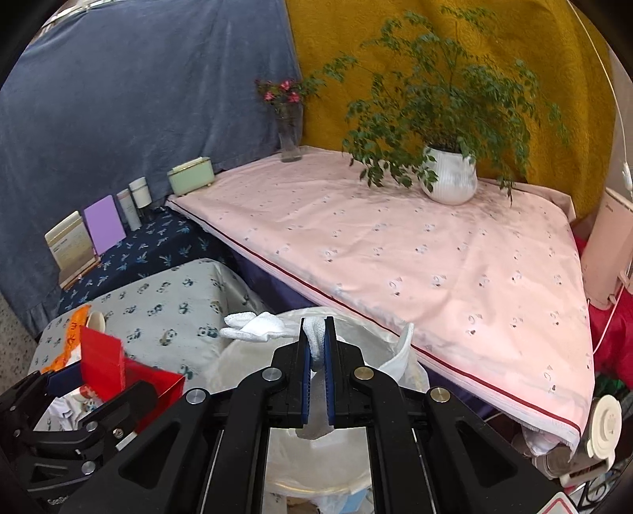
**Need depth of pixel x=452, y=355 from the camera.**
Roughly 23.5 cm.

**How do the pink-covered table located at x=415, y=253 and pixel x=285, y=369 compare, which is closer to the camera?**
Pixel x=285, y=369 is the nearer one.

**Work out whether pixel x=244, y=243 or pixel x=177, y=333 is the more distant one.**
Pixel x=244, y=243, it's more distant.

